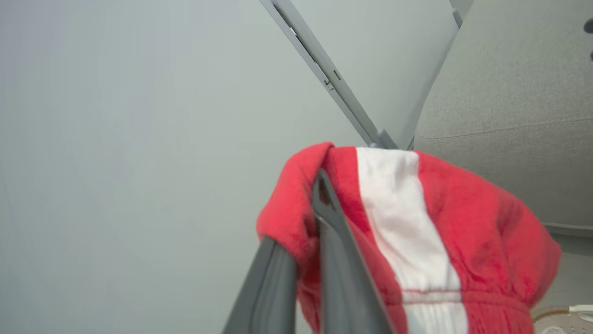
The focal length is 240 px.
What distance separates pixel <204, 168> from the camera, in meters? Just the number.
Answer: 0.481
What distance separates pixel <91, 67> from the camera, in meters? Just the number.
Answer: 0.368
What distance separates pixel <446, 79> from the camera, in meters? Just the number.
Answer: 0.525
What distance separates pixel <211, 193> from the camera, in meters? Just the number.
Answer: 0.486
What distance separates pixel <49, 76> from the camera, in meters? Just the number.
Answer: 0.336
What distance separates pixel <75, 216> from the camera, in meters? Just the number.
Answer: 0.364
